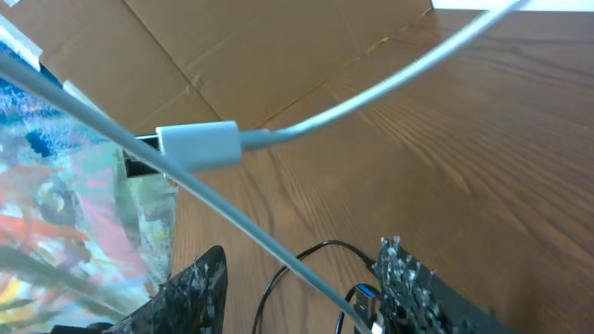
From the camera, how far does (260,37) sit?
2.262 feet

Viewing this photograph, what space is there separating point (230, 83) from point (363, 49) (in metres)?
0.35

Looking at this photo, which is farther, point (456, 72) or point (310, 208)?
point (456, 72)

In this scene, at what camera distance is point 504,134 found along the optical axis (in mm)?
371

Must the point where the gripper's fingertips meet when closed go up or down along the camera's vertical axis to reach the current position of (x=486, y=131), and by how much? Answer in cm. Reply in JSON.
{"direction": "up", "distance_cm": 8.0}

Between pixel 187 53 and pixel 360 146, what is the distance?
0.44 metres

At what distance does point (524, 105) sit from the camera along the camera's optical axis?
387 millimetres

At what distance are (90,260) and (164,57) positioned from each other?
618 millimetres

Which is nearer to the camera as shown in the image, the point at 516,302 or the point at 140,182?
the point at 516,302

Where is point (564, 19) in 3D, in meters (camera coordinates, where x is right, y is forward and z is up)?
(0.422, 0.466, 0.228)

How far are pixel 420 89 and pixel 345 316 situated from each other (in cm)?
40.4

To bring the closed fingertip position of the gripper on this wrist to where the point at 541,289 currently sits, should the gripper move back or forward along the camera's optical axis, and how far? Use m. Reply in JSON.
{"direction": "forward", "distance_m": 0.150}

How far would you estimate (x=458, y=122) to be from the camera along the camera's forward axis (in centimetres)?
42.8

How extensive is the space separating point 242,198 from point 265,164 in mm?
89

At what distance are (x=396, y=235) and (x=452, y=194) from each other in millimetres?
81

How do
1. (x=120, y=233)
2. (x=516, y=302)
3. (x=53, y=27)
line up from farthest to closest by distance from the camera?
1. (x=120, y=233)
2. (x=53, y=27)
3. (x=516, y=302)

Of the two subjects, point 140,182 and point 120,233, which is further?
point 120,233

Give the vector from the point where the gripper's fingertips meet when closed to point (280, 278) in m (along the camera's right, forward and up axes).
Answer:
(-0.017, 0.298, -0.113)

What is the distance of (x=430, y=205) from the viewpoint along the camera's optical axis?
0.36 m

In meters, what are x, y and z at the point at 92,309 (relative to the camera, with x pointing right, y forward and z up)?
(-0.627, 0.924, -0.446)

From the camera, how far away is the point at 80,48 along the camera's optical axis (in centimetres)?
61.2

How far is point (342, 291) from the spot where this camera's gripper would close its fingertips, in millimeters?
267

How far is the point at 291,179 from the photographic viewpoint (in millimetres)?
541

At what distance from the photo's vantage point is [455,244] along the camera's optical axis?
30.7 centimetres

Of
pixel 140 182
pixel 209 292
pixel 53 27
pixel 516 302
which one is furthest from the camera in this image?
pixel 140 182

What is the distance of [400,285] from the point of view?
7.3 centimetres

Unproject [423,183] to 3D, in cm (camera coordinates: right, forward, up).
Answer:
(16.5, 38.3, -2.2)
